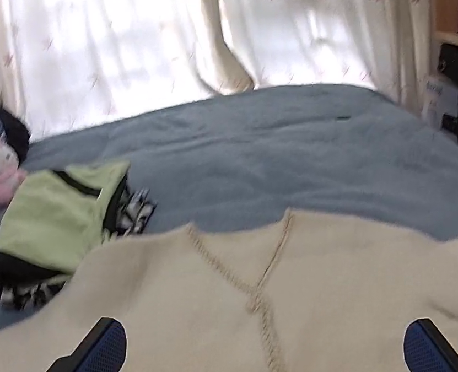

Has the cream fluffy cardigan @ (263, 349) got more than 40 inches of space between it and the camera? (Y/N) N
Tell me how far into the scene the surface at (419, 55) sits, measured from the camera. It's 48.0 inches away.
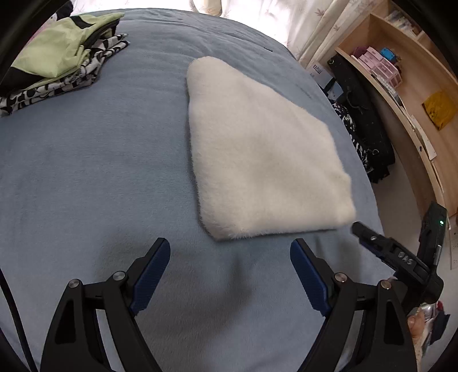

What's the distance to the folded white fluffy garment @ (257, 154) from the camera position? Around 7.4 inches.
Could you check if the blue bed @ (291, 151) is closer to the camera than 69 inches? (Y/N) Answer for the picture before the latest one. Y
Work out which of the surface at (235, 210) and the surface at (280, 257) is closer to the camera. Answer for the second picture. It looks like the surface at (235, 210) is nearer.
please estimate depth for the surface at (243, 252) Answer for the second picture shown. Close to 7.8 inches.
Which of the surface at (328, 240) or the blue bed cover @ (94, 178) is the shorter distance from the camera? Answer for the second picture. The blue bed cover @ (94, 178) is nearer the lens.
